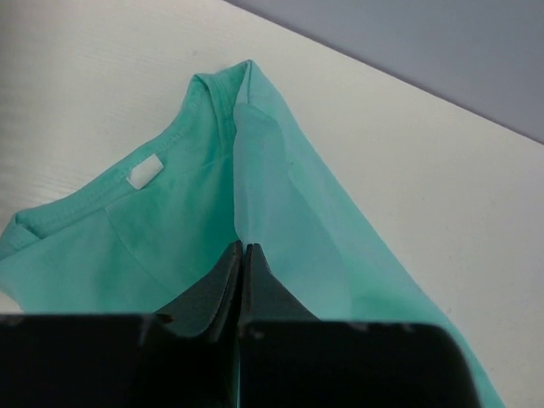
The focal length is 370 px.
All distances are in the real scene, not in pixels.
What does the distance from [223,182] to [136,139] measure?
7.3 cm

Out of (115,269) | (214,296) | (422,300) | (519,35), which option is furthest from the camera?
(422,300)

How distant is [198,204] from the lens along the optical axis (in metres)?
0.280

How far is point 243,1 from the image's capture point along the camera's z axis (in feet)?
0.997

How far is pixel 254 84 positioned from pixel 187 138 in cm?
7.4

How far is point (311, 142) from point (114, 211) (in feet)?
0.571

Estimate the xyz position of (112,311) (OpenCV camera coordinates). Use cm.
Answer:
(-11.3, 7.6, 25.3)

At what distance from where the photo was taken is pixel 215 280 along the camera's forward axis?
0.100 meters

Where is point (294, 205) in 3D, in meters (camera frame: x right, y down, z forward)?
(0.019, 0.002, 0.309)

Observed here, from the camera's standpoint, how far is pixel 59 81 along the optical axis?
10.02 inches

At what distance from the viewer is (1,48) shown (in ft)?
0.796

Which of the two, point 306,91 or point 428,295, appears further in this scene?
point 428,295

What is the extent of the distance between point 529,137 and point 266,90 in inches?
13.11

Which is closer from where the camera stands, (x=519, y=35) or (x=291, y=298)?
(x=291, y=298)

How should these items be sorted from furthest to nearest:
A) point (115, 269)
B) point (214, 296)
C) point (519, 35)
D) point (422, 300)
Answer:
point (422, 300) > point (519, 35) > point (115, 269) > point (214, 296)

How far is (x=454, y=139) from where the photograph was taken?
0.392 metres

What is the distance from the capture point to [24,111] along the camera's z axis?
0.804ft

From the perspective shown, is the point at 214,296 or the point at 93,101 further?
the point at 93,101

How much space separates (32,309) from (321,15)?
12.25 inches

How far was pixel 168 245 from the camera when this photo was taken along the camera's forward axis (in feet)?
0.891

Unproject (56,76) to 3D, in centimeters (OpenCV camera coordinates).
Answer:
(-15.4, -9.1, 25.4)

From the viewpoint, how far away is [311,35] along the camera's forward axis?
0.334 meters

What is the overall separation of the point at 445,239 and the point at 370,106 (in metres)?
0.156
